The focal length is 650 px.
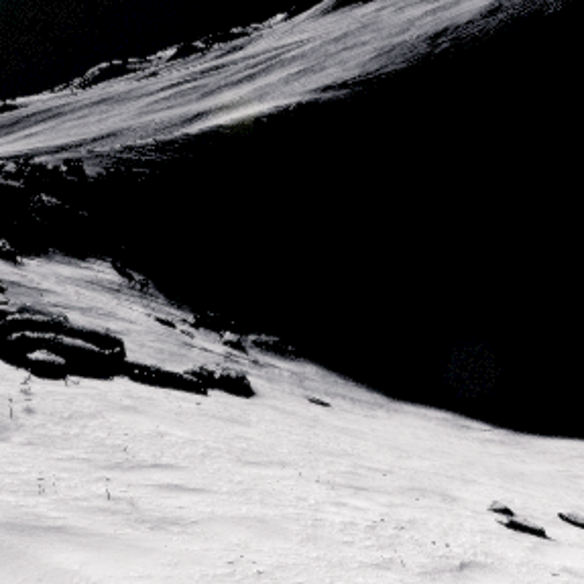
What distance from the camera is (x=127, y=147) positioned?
154ft

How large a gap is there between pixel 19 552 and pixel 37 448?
379 centimetres

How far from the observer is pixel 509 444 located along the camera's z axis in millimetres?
20518

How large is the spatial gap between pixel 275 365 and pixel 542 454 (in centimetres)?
879

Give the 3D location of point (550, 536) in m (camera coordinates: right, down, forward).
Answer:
(3.79, 3.50, 9.63)

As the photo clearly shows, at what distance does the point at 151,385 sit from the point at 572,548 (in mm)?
9230

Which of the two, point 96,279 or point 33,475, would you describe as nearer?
point 33,475

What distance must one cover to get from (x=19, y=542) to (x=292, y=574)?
2223 mm

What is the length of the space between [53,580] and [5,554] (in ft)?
1.91

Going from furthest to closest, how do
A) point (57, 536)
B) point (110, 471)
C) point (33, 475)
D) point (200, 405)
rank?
point (200, 405)
point (110, 471)
point (33, 475)
point (57, 536)

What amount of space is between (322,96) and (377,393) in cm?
4745

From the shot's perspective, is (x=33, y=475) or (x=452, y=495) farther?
(x=452, y=495)

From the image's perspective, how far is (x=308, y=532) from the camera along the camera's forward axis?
24.2 feet

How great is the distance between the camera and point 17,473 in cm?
766

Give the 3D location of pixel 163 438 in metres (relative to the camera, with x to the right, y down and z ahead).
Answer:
(-1.93, 2.21, 10.57)

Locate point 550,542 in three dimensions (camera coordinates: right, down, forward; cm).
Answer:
(360, 340, 914)

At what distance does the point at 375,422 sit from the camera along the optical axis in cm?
1850

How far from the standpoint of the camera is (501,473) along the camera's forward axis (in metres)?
16.0

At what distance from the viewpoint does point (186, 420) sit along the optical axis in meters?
12.4

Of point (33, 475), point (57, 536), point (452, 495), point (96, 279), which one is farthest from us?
point (96, 279)

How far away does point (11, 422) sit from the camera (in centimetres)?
983

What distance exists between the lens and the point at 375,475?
11.9 m
